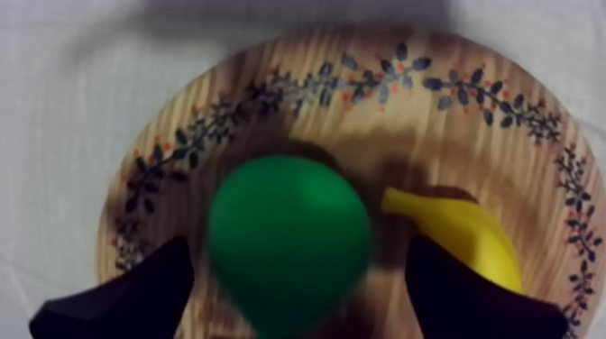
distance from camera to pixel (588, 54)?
147 mm.

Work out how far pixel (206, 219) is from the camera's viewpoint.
160 mm.

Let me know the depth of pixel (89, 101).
151 mm.

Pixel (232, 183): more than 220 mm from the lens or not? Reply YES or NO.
NO.

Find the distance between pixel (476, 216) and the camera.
140 mm.

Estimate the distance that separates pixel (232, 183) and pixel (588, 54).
201 mm.

